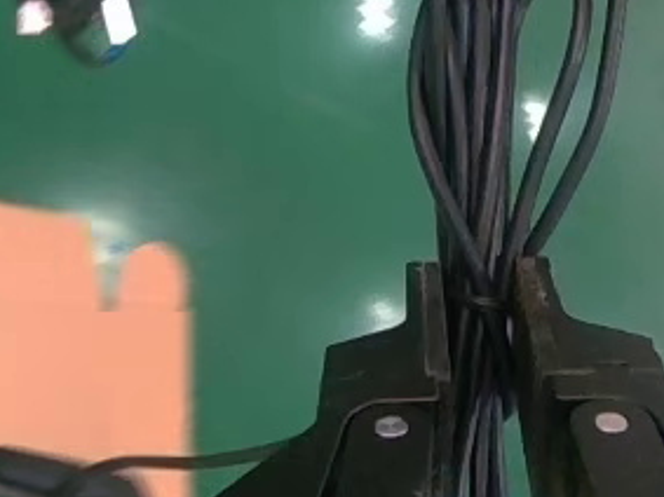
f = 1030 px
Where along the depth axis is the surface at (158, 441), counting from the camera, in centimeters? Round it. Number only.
54
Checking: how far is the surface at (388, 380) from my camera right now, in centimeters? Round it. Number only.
12
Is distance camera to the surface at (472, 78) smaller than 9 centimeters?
nope
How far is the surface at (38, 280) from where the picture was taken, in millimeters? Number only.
513
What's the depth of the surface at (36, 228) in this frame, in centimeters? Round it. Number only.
52
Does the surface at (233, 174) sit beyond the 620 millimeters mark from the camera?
yep
